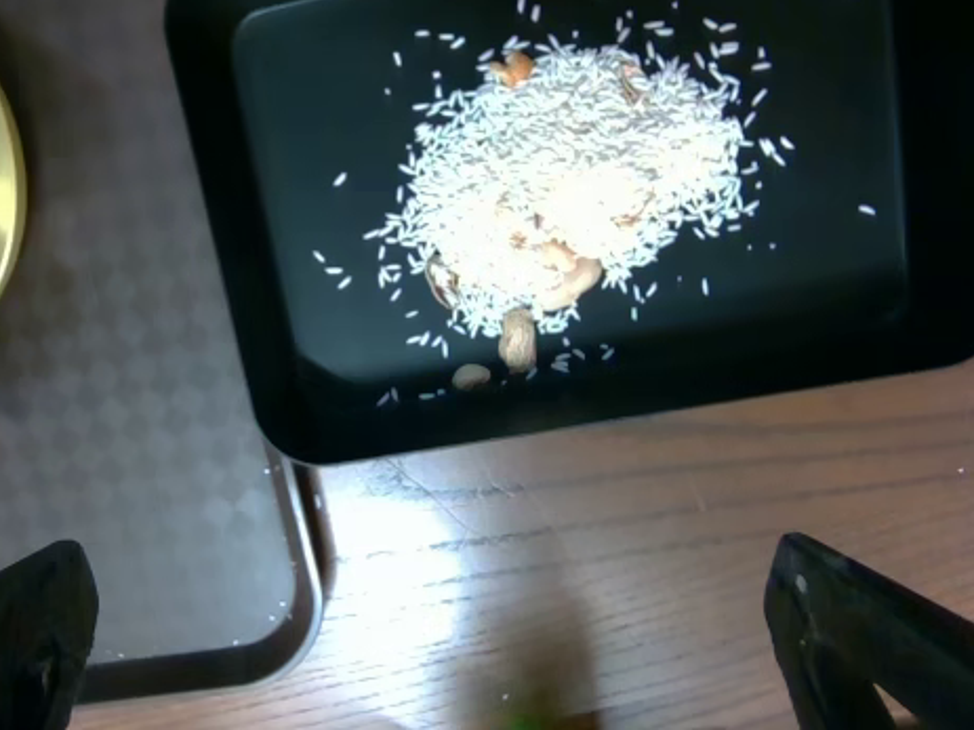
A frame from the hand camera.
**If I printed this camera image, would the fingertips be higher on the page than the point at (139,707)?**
Yes.

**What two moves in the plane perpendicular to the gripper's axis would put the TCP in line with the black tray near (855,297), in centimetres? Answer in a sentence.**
It's 17.4 cm right and 2.3 cm down in the gripper's frame.

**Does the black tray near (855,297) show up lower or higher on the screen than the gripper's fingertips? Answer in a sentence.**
In the photo, the black tray near (855,297) appears higher than the gripper's fingertips.

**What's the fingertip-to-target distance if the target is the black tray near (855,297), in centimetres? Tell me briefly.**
25.5 cm away.

